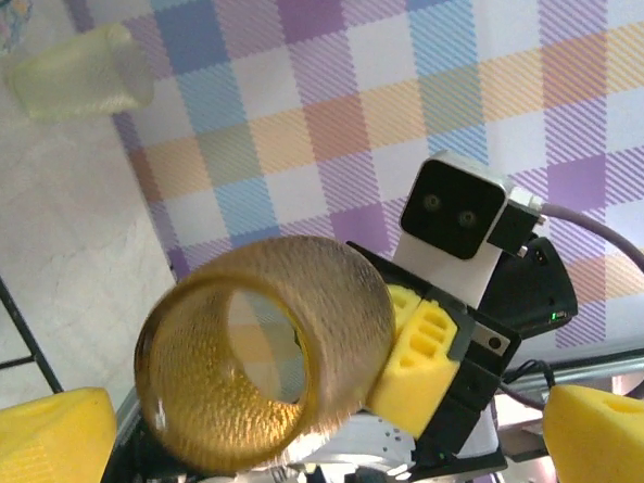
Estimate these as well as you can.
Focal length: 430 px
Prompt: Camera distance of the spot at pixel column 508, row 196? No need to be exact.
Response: ~0.19 m

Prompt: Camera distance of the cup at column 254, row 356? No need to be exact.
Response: ~0.13 m

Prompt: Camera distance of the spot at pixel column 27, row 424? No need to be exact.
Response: ~0.07 m

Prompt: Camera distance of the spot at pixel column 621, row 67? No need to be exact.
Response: ~0.61 m

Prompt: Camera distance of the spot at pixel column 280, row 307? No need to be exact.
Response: ~0.10 m

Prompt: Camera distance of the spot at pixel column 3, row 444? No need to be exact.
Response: ~0.07 m

